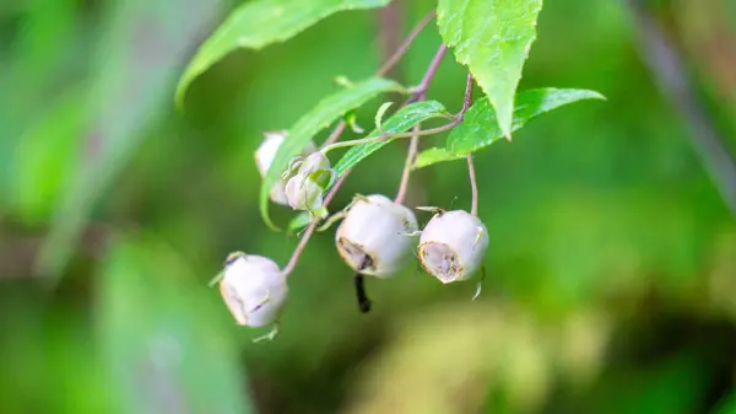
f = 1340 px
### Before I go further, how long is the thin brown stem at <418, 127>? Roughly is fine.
0.02 m

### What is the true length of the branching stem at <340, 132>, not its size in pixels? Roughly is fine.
0.04 m

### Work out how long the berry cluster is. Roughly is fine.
0.03 m

